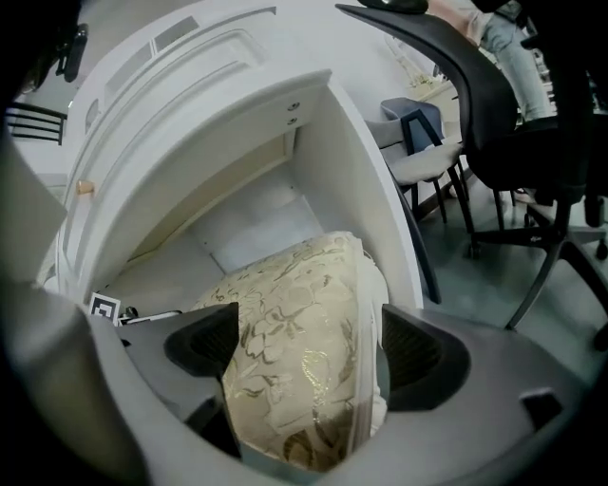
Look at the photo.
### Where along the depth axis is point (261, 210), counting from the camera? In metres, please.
Approximately 0.683 m

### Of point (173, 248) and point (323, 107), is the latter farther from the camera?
No

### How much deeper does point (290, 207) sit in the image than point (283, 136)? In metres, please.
Approximately 0.433 m

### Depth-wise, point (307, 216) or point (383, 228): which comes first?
Point (383, 228)

